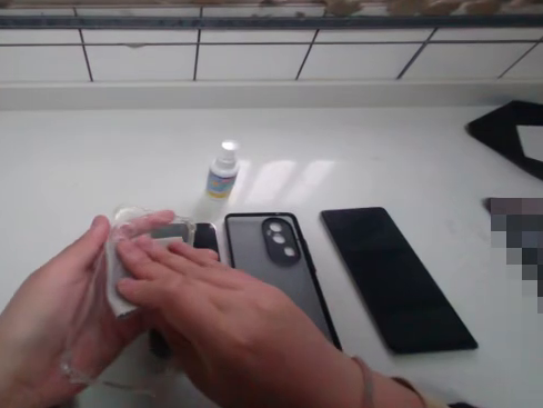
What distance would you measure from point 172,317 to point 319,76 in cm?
45.7

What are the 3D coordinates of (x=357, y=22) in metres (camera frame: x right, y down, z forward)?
(0.111, -0.291, 0.422)

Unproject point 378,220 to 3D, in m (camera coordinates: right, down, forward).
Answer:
(0.108, 0.016, 0.451)

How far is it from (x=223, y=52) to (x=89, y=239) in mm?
359

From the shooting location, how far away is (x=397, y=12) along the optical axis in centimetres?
42.3

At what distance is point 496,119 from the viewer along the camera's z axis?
60.6 centimetres

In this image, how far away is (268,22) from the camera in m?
0.392

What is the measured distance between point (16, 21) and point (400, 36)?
1.576 feet

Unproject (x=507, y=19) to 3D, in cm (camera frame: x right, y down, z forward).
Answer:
(28.8, -30.2, 47.2)

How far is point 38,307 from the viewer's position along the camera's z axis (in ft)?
0.704

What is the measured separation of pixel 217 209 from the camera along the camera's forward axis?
41.3 cm

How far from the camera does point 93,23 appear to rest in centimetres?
33.4

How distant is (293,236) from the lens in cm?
41.6

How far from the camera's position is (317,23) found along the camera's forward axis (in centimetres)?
41.1

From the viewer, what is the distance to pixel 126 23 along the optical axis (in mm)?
344
